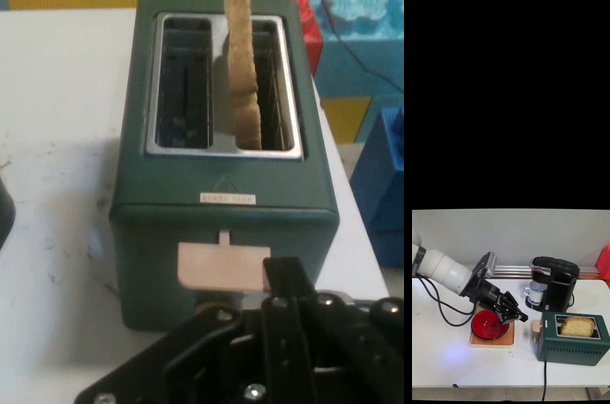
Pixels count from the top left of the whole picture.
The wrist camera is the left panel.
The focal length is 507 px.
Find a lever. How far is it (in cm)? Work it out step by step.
Location: (224, 266)
Edge pixels: (222, 291), (225, 231)
Size in pixels = sqrt((225 - 222)^2 + (291 - 231)^2) = 60 px
Real size ≈ 3.4 cm
Distance = focal length * real size / size in pixels = 507 * 3.4 / 60 = 28.7 cm
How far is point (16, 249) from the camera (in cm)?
43.4
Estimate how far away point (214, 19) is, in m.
0.381
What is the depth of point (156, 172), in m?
0.287
